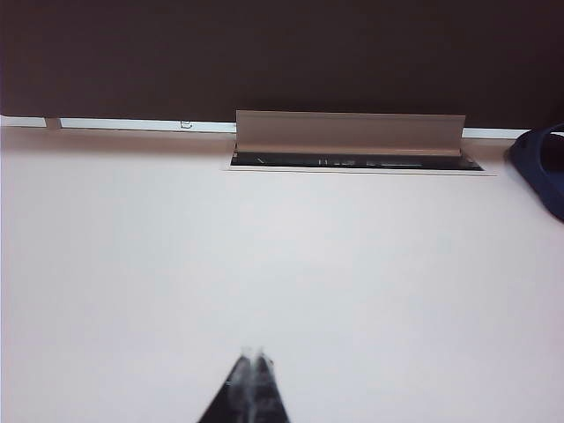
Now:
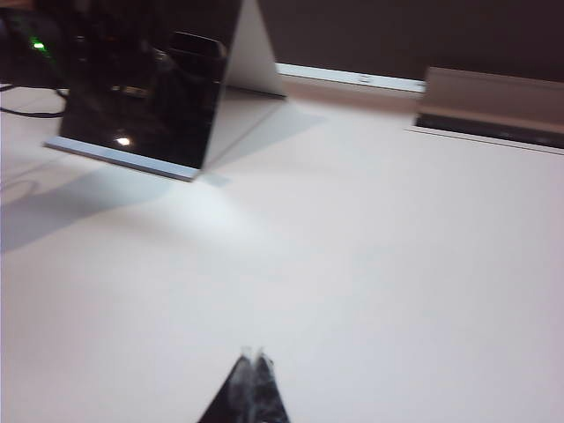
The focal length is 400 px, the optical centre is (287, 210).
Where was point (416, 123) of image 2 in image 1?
[232, 162]
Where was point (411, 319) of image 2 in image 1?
[212, 356]
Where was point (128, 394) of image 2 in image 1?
out of view
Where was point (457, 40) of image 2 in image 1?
[256, 88]
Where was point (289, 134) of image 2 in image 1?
[102, 194]
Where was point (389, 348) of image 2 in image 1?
[188, 391]
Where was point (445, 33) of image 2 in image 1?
[245, 84]
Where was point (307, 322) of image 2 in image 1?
[106, 389]
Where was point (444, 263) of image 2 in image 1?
[246, 293]
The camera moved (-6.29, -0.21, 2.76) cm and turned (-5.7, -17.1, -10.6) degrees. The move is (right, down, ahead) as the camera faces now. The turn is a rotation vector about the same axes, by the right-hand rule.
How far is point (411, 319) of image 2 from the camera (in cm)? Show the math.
In image 1: (212, 356)
Lens distortion: small
With the camera's turn undone = (212, 356) rotated by (5.7, 17.1, 10.6) degrees = (311, 305)
Shift in x = 311 - 411 = -100 px
Pixels from centre = 311 - 287 = 24 px
Depth = (focal length × move right - pixels from centre × move ahead) / shift = (400 × (-6.29) - 24 × 2.76) / (-100) = (-2516 - 66.24) / (-100) = -2582.24 / (-100) = 25.8 cm
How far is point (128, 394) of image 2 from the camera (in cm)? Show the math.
In image 1: out of view, so can't triangulate
Depth ≈ 22.3 cm
